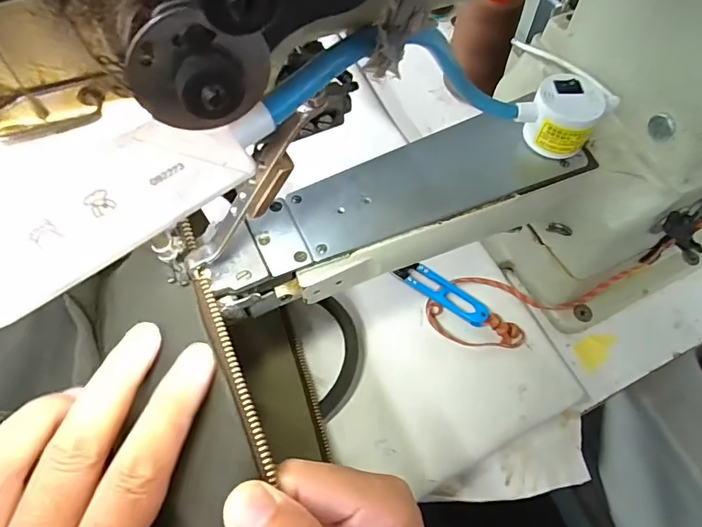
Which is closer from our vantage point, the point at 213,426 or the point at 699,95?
the point at 213,426

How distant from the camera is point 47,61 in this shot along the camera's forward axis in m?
0.10

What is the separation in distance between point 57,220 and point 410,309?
0.925 feet

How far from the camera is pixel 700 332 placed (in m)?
0.37

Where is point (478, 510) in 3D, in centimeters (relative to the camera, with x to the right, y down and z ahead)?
(11.0, 21.2, 40.1)

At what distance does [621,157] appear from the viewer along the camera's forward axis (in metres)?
0.26

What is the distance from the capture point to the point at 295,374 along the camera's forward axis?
330mm

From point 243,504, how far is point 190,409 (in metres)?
0.04

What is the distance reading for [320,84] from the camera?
5.48 inches

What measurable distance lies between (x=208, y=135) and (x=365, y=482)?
5.98 inches

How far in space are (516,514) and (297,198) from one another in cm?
32.4

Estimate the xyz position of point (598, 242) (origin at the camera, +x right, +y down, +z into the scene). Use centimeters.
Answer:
(16.0, -1.4, 29.7)

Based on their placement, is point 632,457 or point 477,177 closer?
point 477,177

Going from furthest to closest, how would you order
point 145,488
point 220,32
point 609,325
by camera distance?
point 609,325
point 145,488
point 220,32

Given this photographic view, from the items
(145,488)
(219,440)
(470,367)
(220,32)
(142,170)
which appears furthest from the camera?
(470,367)

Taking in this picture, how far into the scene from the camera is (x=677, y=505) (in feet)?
1.82

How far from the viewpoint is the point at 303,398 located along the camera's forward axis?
319 millimetres

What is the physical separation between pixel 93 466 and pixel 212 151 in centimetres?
13.2

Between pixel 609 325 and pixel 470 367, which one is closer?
pixel 470 367

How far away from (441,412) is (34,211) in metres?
0.28

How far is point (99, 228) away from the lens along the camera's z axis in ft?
0.38

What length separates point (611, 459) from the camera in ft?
2.03

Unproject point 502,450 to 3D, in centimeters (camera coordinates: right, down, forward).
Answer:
(10.9, 13.4, 33.5)
